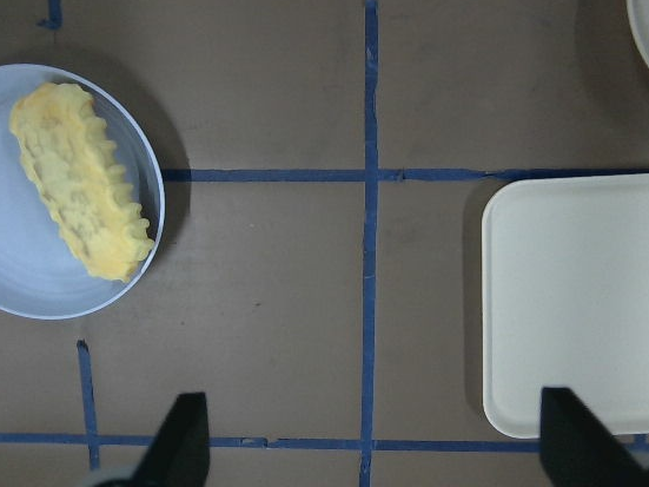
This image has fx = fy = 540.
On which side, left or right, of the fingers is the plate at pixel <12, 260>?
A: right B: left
B

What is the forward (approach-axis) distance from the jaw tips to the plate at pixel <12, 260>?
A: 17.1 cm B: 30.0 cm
B

